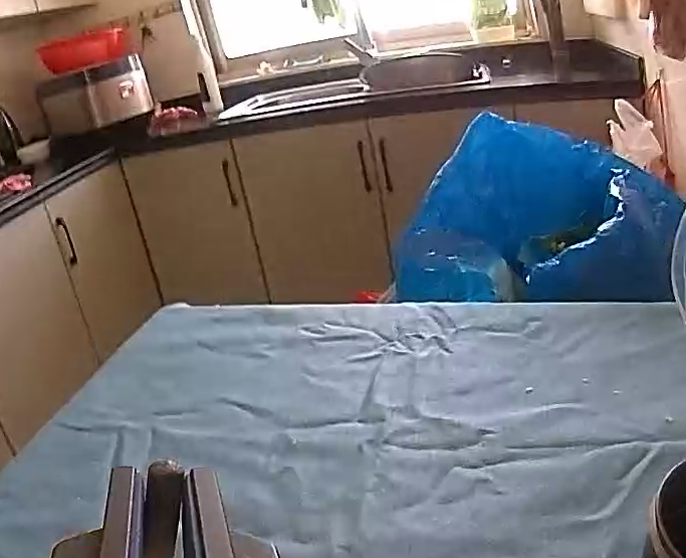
> Tell me how much more distant pixel column 123, row 283 is than pixel column 498, row 531. (Unit: meters) Format: JSON
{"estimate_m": 1.31}
> Which one is more distant from the lens: pixel column 51, row 166 or pixel column 50, row 320? Format: JSON
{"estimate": "pixel column 51, row 166"}
> Range to pixel column 644, row 366, in meters? Format: JSON
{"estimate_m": 0.49}
> Pixel column 369, row 74: less than 0.7 meters from camera? Format: JSON
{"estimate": false}
> What's the as-the-crow-flies distance from pixel column 369, row 74 to pixel column 489, row 125, in meters? Format: JSON
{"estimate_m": 0.84}
> What is the depth value of pixel column 489, row 125, in meters? Format: JSON
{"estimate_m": 0.82}
> What is the Euclidean distance between pixel column 498, row 531 and pixel column 123, row 283, in meters? Format: JSON
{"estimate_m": 1.51}
